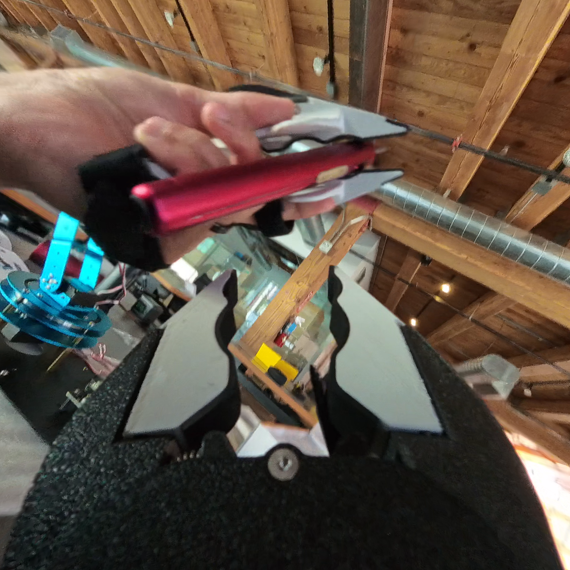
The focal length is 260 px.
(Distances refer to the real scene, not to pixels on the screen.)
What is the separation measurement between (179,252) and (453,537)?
0.137 meters

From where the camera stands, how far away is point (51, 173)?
0.108 metres

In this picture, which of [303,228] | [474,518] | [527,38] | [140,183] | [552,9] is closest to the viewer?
[474,518]

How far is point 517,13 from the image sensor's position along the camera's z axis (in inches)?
61.18

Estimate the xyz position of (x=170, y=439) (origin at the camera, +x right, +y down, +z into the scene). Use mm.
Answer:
(-26, 35, 59)

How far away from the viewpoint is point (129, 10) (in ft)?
12.857

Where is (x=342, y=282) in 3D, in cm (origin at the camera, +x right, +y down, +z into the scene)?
(2.6, -0.1, 11.6)

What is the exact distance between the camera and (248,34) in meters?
3.234

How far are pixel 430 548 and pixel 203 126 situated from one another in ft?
0.592

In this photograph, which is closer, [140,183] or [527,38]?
[140,183]

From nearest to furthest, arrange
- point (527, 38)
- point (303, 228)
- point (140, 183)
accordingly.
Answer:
point (140, 183)
point (527, 38)
point (303, 228)

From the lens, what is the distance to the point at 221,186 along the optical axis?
105 mm

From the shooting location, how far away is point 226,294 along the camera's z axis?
4.38 inches

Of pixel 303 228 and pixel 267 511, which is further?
pixel 303 228

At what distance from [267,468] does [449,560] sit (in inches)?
1.23

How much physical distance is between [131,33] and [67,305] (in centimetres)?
579.4

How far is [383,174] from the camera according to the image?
174 millimetres

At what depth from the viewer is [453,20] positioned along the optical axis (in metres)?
1.986

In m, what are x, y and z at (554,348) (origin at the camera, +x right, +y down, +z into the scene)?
(3.816, 0.908, 3.669)

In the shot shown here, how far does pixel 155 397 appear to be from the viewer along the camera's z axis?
0.067m

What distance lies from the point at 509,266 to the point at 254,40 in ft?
12.366

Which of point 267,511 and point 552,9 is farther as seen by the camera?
point 552,9

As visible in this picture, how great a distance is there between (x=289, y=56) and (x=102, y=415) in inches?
151.11
